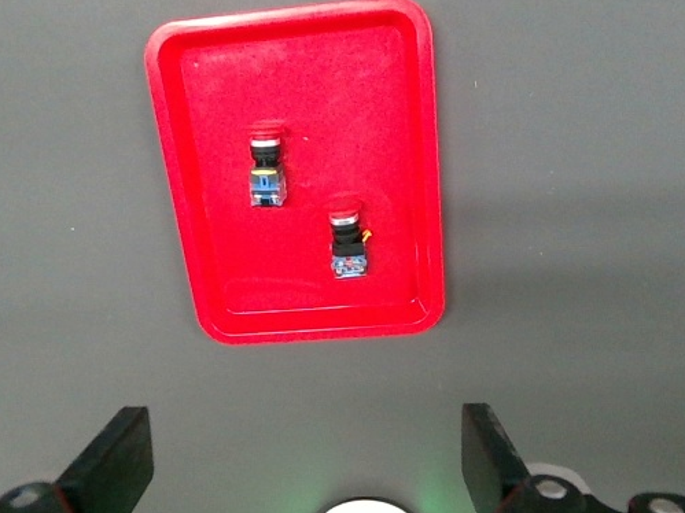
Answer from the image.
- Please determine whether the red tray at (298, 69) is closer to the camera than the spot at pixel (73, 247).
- yes
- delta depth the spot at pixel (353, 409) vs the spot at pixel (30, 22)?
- ~13.6 centimeters
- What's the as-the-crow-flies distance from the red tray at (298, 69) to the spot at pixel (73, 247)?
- ~31.8 centimeters
